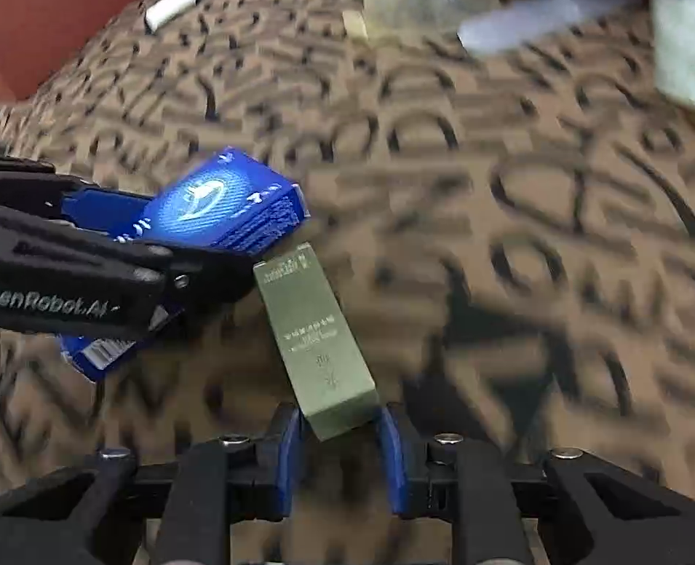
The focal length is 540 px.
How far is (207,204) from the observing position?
0.688ft

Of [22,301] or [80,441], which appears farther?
[80,441]

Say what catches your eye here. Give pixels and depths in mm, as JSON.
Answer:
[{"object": "slim green box", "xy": [317, 338], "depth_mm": 149}, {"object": "brown box", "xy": [37, 3], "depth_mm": 373}, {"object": "blue tablet box", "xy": [226, 207], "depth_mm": 206}]

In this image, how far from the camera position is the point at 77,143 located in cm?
31.7

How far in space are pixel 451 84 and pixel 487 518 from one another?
0.774 ft

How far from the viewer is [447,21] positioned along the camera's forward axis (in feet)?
0.96

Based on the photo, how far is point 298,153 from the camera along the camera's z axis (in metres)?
0.26

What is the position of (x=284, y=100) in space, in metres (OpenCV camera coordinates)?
(-0.034, -0.101, 0.287)

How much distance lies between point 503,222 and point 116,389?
166 mm

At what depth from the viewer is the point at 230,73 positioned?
32.1 centimetres

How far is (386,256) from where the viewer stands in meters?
0.21

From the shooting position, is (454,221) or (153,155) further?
(153,155)

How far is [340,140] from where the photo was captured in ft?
0.84

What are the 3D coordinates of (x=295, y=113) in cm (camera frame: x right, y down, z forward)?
(-2.7, -9.0, 27.7)

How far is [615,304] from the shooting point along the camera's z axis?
17.3 centimetres

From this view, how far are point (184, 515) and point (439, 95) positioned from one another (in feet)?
0.78

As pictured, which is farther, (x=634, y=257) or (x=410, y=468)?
(x=634, y=257)

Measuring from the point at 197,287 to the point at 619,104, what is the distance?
0.21m
